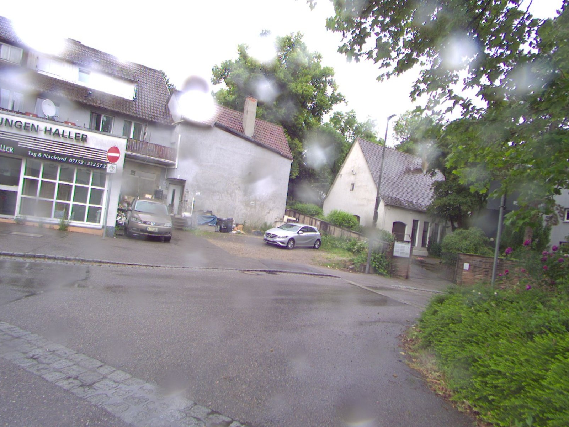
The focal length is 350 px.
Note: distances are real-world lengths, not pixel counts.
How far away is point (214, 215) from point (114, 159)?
13734mm

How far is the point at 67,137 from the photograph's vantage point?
1328 centimetres

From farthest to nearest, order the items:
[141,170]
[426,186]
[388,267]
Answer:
[426,186] > [141,170] > [388,267]

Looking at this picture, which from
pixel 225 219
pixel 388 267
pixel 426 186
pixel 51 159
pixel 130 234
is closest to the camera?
pixel 51 159

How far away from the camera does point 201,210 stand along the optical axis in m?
25.5

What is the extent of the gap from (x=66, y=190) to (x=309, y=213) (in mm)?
19126

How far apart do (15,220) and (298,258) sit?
11.6 m

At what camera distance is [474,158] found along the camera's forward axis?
722 cm

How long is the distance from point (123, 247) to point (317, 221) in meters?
17.4

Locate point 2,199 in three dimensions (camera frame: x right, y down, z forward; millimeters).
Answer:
(-11991, -549, 14977)

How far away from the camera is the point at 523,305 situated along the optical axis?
4.44 metres

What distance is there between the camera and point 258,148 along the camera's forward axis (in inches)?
1083

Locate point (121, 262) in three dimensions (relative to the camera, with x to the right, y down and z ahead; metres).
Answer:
(-4.21, 1.23, 9.08)

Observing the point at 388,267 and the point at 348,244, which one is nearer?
the point at 388,267

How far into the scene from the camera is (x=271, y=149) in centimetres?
2797

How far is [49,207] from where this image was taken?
43.6ft

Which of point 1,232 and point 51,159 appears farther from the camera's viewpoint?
point 51,159

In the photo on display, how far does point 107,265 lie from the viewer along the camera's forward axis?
850 centimetres

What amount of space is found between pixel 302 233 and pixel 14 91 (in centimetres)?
1863

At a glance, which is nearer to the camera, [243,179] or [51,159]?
[51,159]

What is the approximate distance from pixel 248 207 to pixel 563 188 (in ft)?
76.2

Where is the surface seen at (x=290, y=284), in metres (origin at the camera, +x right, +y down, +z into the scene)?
(0.18, 2.03, 10.29)

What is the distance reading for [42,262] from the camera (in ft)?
25.2
